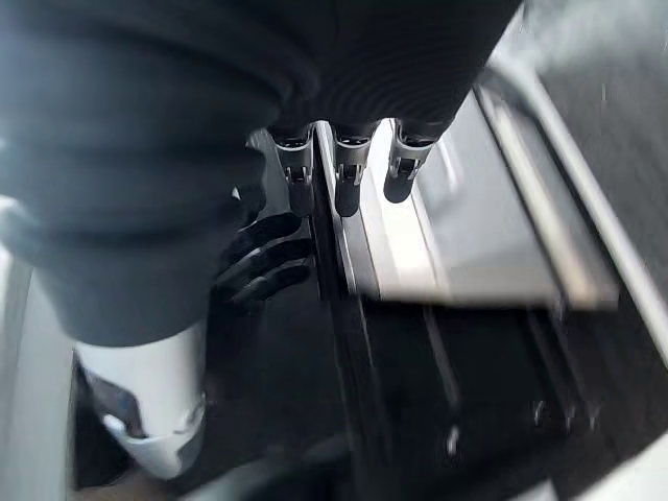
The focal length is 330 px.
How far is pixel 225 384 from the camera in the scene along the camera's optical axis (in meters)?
0.163

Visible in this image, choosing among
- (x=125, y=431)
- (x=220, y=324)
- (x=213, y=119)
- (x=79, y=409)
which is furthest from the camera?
(x=220, y=324)

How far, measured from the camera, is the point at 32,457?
10.7 cm

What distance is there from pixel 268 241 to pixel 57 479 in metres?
0.126

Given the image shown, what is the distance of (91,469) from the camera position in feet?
0.376

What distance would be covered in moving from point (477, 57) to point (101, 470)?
168 mm

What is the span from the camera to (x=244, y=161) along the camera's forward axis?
0.202 feet

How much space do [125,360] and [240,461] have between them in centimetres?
10.5

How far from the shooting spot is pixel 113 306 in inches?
2.61

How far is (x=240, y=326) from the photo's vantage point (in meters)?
0.172

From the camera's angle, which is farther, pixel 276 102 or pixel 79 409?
pixel 79 409

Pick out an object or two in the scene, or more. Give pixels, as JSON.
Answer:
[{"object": "pale inner panel", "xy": [460, 231]}]

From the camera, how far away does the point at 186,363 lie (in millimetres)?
87

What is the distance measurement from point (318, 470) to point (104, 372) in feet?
0.428

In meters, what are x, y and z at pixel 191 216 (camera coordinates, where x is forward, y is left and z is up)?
(0.059, 0.023, 0.009)

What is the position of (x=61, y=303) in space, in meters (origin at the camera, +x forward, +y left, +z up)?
(0.065, 0.051, -0.007)

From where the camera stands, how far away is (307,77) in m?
0.064

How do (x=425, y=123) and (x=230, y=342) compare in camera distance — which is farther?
(x=230, y=342)
